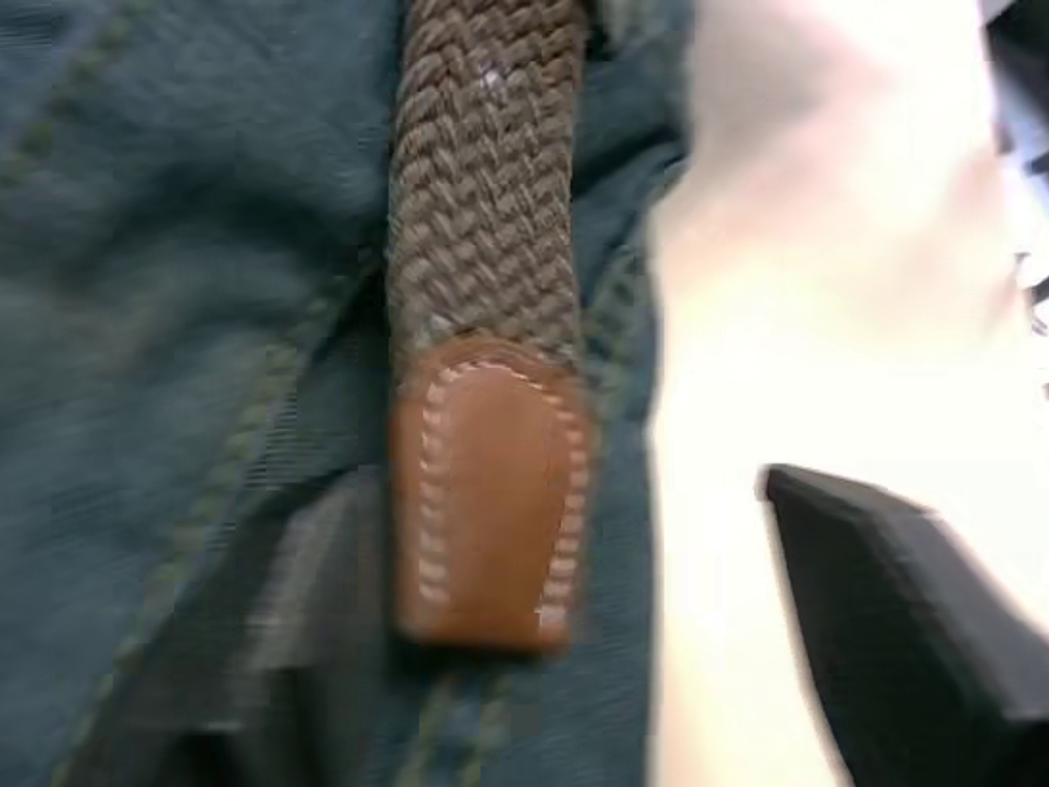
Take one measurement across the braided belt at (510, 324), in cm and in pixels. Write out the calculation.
Physical size ≈ 2.5 cm
Endpoints: (395, 327), (577, 323)
Size in the image = √((577 - 395)² + (327 - 323)²) = 182 px
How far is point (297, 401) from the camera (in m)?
0.10
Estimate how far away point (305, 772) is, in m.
0.06
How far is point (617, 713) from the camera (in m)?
0.11
